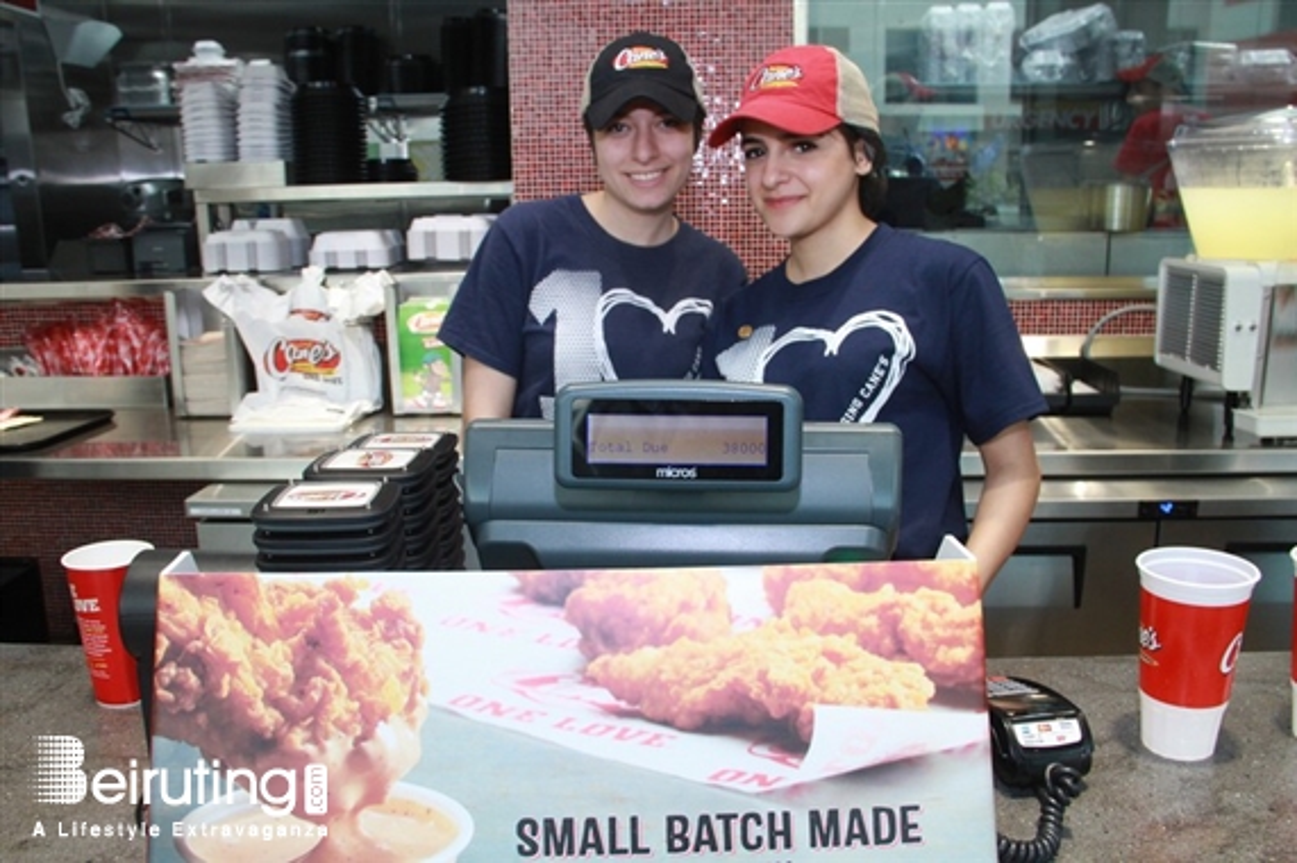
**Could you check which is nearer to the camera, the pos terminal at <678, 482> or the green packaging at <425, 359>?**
The pos terminal.

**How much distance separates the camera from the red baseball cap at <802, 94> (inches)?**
75.3 in.

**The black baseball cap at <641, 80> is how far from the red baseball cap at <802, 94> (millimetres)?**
308 mm.

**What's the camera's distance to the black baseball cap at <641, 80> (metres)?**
2.154 m.

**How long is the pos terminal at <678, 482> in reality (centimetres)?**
33.8 cm.

